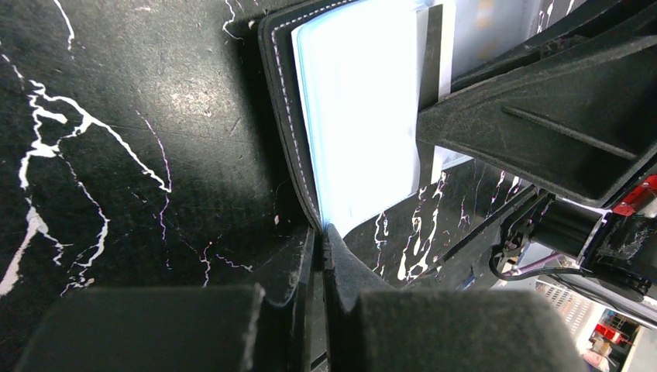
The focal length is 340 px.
Query: Which is farther from the spot the photo was taken from, the spot at (378, 169) or the spot at (474, 254)?
Result: spot at (474, 254)
Query: Let me know the depth of the spot at (263, 96). Give it in millimeters. No need to be exact. Leave out the unit.
Result: 111
Query: How far off is the spot at (391, 70) from the spot at (474, 254)? Give it in millimeters. No need to be exact. Leave out the unit.
Result: 279
Query: How far does the spot at (391, 70) lie from the point of view of this shot? Give it in millimeters. No need to be exact. Leave out the unit.
Result: 124
Query: How far from the camera would you say the spot at (275, 43) is? Give it in millimeters. No need to be exact. Leave out the unit.
Result: 91
